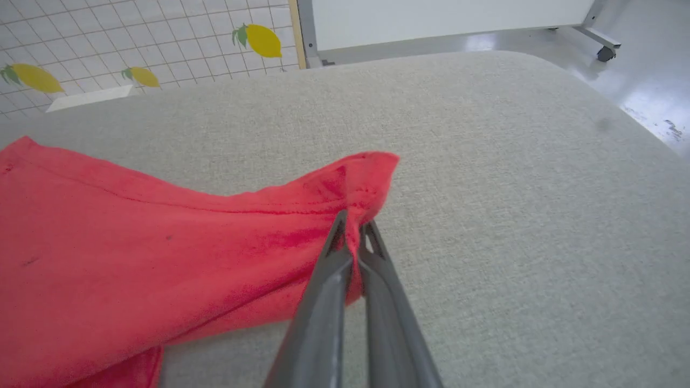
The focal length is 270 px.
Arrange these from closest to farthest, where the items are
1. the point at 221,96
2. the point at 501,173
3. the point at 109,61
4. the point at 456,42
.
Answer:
the point at 501,173 < the point at 221,96 < the point at 109,61 < the point at 456,42

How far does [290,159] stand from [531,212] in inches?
6.69

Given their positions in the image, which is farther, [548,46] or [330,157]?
[548,46]

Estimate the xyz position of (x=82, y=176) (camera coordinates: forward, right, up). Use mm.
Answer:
(177, -181, 12)

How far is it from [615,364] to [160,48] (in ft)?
3.078

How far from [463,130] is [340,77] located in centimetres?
14.0

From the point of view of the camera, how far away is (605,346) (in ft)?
0.403

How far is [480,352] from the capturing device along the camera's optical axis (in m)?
0.125

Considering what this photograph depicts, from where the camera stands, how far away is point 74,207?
16.2 cm

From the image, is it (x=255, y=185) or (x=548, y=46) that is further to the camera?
(x=548, y=46)

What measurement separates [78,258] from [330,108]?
20.4cm

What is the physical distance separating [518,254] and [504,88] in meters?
0.194

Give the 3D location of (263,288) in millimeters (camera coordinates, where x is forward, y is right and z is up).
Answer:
(133, -40, -48)

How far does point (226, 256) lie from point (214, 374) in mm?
54

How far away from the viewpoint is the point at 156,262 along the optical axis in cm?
14.0

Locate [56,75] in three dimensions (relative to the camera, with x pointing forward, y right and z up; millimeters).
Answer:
(656, -757, 312)

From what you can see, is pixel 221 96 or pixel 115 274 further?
pixel 221 96

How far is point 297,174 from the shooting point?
19.0cm

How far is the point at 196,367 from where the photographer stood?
0.119 metres

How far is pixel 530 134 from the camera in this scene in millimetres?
221

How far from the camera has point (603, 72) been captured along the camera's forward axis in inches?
36.93

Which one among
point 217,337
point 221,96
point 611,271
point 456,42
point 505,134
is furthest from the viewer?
point 456,42

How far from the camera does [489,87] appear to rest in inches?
10.55
